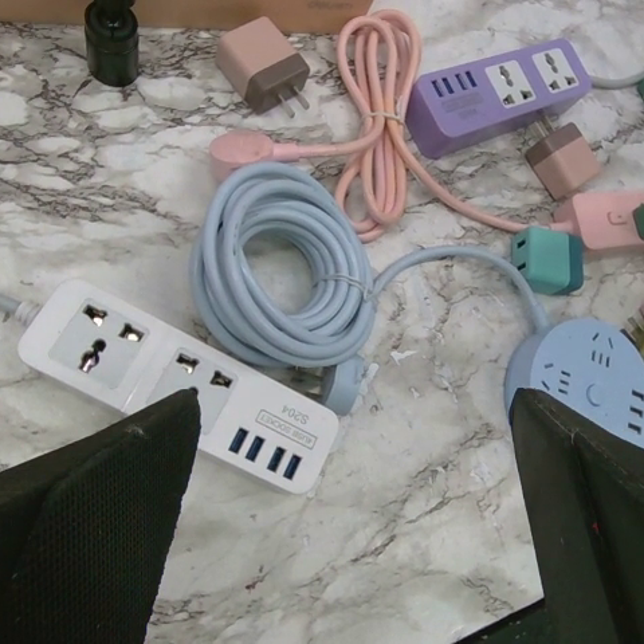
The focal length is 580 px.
Is the claim 'the pink power strip near (597,211) is not on the right side of the photo' correct?
No
Which way, left or right, should the robot turn its wrist to bring the teal plug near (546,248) to the middle of the picture?
Right
After a vertical flip (top swapped with bottom), which half of the image would the teal plug be in, left or right?
Right
If a robot asked for the rightmost of the white power strip near (95,342) and the pink power strip near (597,211) picked the white power strip near (95,342), did it make a mistake?
Yes
Using a camera frame where z increases straight out from the lens, is the z value of the white power strip near (95,342) smaller than that of the pink power strip near (597,211)?
Yes
